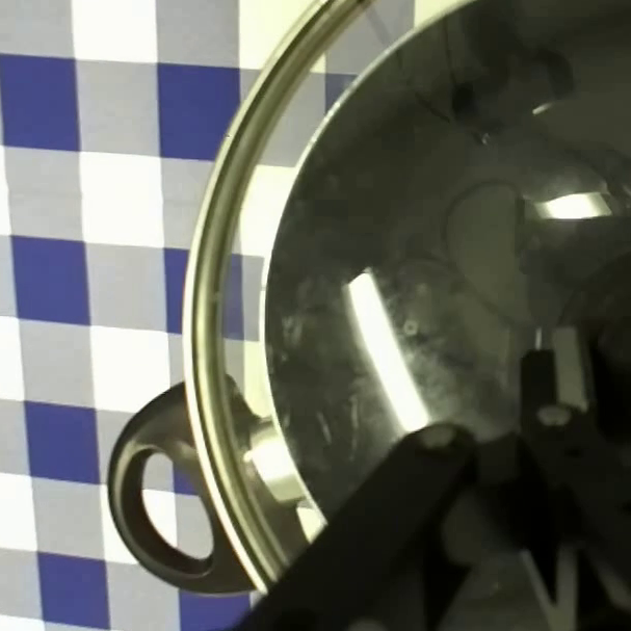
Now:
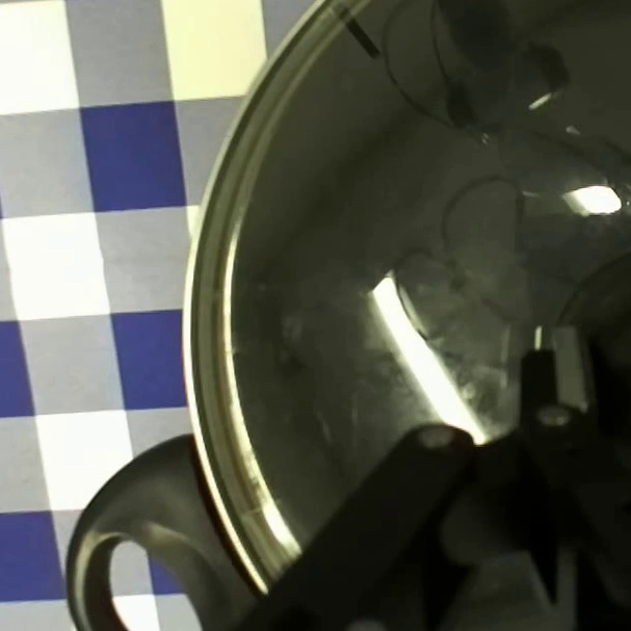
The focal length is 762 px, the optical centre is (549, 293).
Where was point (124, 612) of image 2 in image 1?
[150, 508]
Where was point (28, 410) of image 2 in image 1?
[85, 320]
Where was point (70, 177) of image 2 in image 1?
[144, 123]
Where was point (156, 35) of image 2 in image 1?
[231, 7]
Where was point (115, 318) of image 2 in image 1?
[167, 252]
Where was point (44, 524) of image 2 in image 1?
[88, 419]
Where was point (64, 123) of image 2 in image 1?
[144, 75]
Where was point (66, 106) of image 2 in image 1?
[146, 60]
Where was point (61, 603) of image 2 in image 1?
[96, 488]
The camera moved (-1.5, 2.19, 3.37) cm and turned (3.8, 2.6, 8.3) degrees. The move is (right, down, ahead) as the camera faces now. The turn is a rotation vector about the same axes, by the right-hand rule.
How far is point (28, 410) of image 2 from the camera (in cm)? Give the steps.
In image 1: (85, 320)
Lens distortion: small
With the camera's turn undone = (85, 320) rotated by (-3.8, -2.6, -8.3) degrees = (45, 444)
Parallax in y = 444 − 410 = 34 px
Pixels from centre = 444 − 293 = 151 px
Depth = (focal length × move down − pixels from centre × move ahead) / parallax = (762 × 2.19 − 151 × 3.37) / 34 = (1668.78 − 508.87) / 34 = 1159.91 / 34 = 34.1 cm
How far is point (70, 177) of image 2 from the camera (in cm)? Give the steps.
In image 1: (144, 123)
Lens distortion: small
With the camera's turn undone = (144, 123) rotated by (-3.8, -2.6, -8.3) degrees = (86, 235)
Parallax in y = 235 − 177 = 58 px
Pixels from centre = 235 − 293 = -58 px
Depth = (focal length × move down − pixels from centre × move ahead) / parallax = (762 × 2.19 − (-58) × 3.37) / 58 = (1668.78 − (-195.46)) / 58 = 1864.24 / 58 = 32.1 cm
